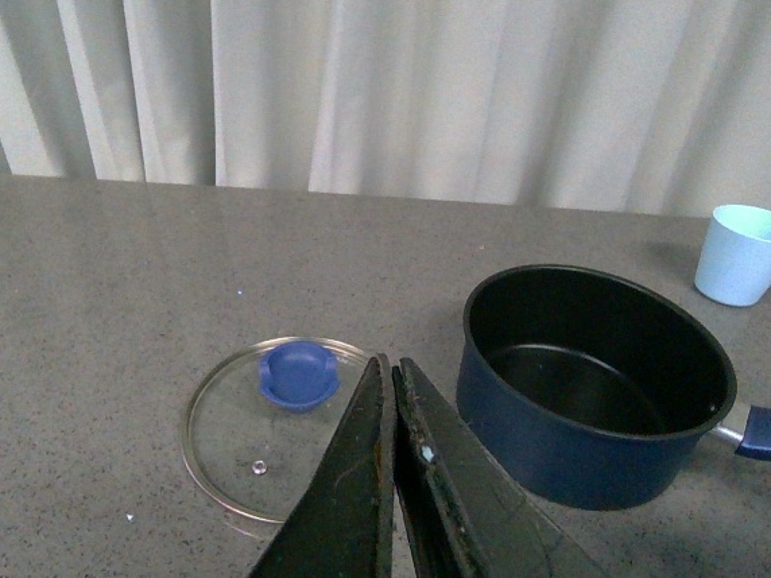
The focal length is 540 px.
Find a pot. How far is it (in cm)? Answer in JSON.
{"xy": [592, 386], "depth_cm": 43.2}
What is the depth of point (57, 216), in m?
0.676
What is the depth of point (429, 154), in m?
0.697
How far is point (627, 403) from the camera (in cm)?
41.7
